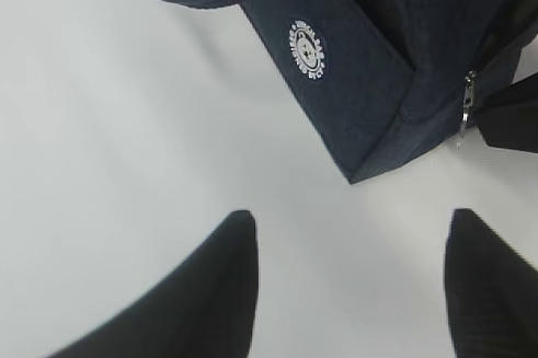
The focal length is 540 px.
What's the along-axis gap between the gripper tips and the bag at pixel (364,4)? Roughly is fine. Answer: ~11 centimetres
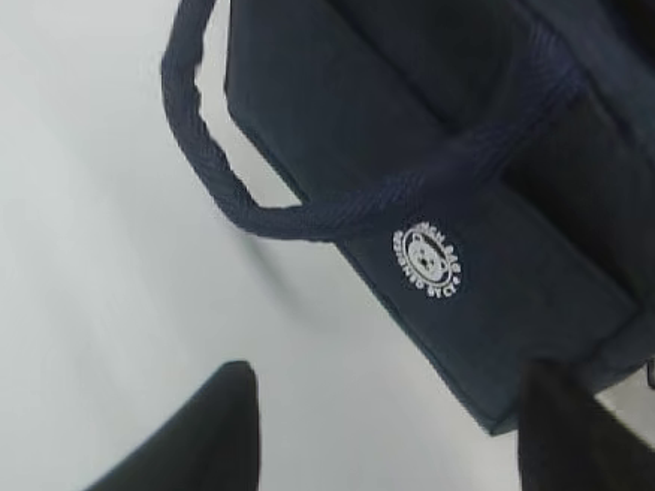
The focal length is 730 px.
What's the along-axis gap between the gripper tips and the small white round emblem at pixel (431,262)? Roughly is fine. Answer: ~14 centimetres
